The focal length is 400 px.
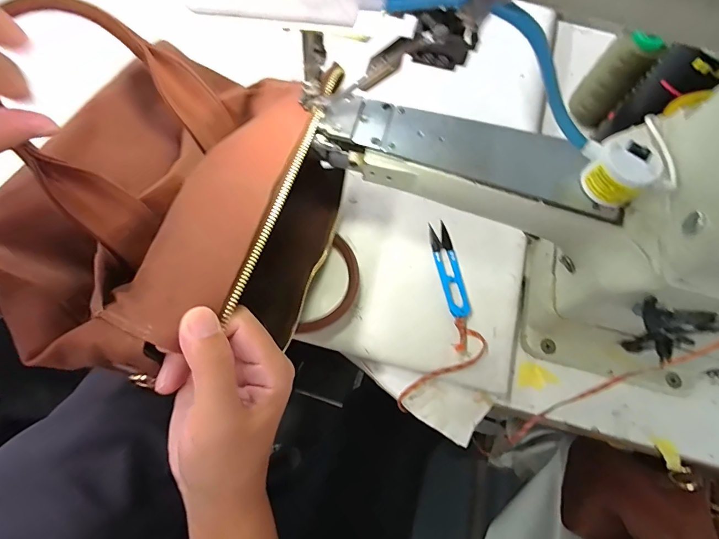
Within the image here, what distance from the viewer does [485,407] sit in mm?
377

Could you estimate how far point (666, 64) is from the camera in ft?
1.24

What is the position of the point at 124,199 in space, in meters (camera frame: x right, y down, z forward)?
(-0.151, -0.045, 0.260)

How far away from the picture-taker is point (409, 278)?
0.39 metres

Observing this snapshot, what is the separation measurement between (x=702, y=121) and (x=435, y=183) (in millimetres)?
183

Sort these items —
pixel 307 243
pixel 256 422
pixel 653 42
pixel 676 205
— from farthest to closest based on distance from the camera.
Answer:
pixel 653 42 → pixel 307 243 → pixel 676 205 → pixel 256 422

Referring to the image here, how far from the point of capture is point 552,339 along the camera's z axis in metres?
0.39

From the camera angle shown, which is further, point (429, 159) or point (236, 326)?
point (429, 159)

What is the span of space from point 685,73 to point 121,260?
0.49 meters

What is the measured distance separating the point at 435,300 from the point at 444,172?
0.455ft

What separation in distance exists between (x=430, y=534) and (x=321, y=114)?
47.36 inches

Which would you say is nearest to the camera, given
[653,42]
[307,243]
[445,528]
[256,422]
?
[256,422]

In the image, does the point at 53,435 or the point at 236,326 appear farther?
the point at 53,435

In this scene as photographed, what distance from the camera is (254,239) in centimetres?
24.7

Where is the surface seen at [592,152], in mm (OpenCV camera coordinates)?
(155, -78, 269)

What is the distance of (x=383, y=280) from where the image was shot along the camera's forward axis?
0.39m

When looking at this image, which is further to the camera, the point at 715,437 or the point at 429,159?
the point at 715,437

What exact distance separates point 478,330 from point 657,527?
0.24 metres

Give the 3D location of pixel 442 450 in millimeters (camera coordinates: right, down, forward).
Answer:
(239, 521, 1165)

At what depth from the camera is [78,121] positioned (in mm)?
285

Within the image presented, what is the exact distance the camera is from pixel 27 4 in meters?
0.22

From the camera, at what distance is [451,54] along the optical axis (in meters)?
0.25

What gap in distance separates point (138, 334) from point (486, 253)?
1.026 feet
